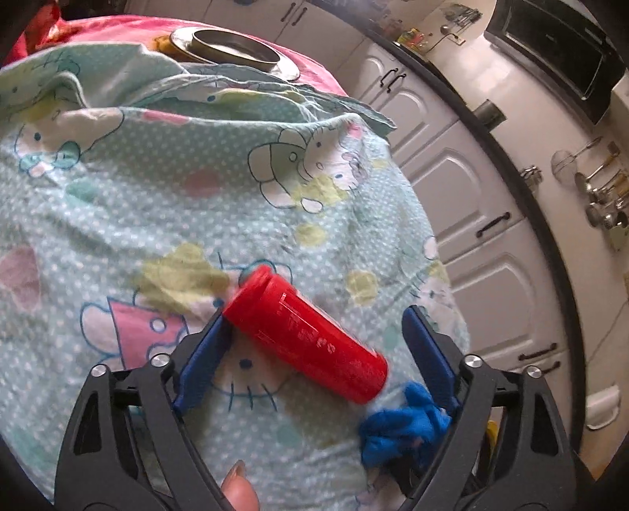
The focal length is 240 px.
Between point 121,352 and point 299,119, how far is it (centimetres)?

Best guess: 21.9 centimetres.

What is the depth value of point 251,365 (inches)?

About 4.1 inches.

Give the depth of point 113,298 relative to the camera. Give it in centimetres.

8.0 centimetres from the camera.

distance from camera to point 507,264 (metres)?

I'd say 0.519 metres.

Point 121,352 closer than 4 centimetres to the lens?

no

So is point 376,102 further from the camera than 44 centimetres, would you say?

yes

